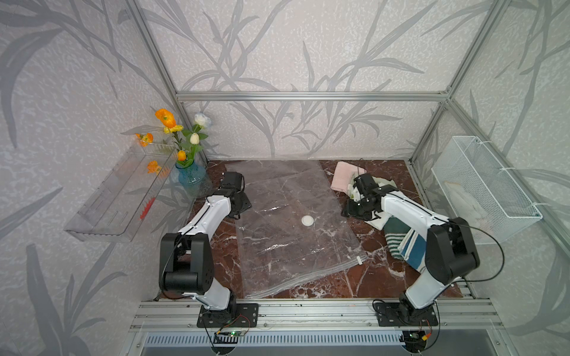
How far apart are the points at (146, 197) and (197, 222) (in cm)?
24.1
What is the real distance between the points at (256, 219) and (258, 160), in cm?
38.2
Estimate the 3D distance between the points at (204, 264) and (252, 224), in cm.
52.4
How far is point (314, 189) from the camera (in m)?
1.109
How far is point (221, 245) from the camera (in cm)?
91.6
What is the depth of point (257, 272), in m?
0.844
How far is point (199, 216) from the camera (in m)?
0.537
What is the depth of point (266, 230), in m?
0.960
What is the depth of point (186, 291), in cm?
46.1
